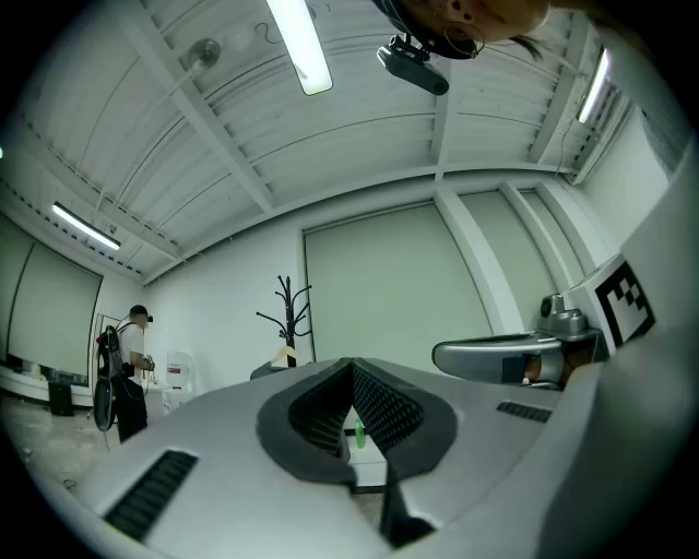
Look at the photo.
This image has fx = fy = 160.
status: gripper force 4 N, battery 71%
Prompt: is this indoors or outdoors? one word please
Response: indoors

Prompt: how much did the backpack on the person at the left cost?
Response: i can't tell what the backpack cost from a photo.

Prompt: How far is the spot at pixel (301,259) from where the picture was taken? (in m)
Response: 1.69 metres

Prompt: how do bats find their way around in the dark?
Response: many bats use echolocation, making high-pitched calls and listening for the echoes.

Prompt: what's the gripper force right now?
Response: 4 N

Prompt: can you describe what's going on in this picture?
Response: it's a wide fisheye view of a white room with a beamed ceiling and bright tube lights, with a grey gripper filling the foreground. a person wearing a cap and a backpack stands off to the left, and part of another person's head with a device on it shows at the top. there's also a black branched stand against the wall and a black and white square marker on the right.

